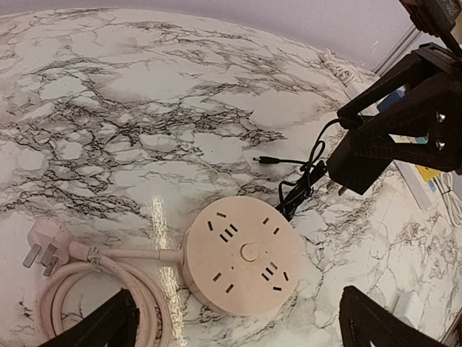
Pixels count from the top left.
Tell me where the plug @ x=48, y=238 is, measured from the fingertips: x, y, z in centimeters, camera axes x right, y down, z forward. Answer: (-12.8, -1.2, 3.6)
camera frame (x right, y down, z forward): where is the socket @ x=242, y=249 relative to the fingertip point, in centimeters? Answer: (0.5, 0.2, 9.2)
